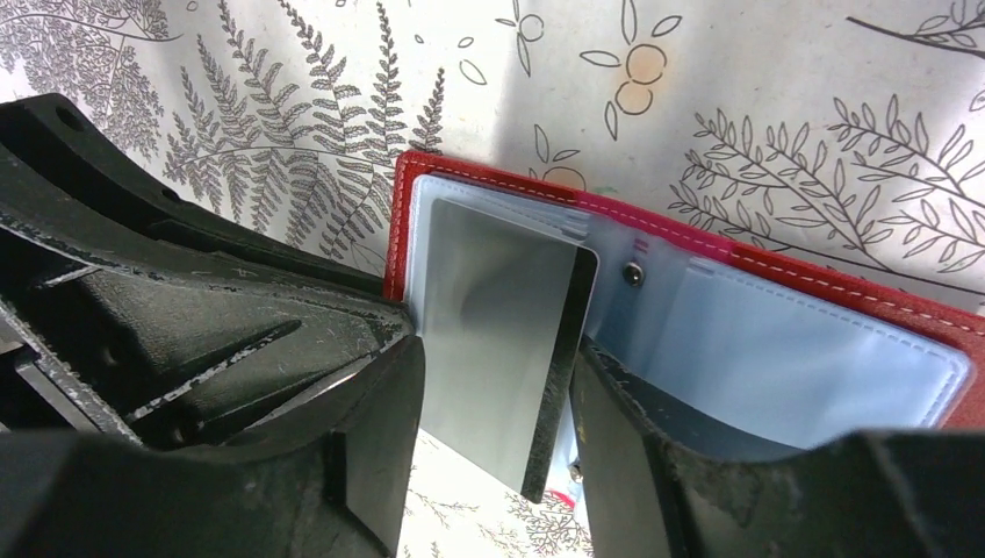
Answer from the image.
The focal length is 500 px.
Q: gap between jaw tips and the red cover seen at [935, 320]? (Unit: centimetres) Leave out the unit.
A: 10.4
